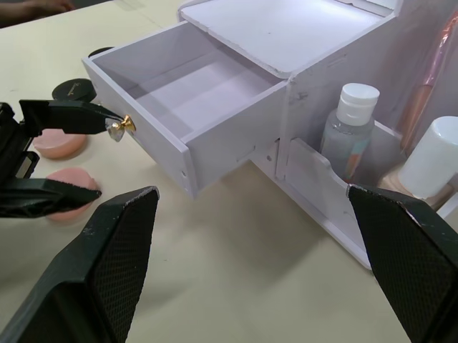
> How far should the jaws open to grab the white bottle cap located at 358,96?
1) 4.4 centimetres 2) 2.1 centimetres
2
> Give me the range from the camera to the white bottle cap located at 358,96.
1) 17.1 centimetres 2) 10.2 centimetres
1
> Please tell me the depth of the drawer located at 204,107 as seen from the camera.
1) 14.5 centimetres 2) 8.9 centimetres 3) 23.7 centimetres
3
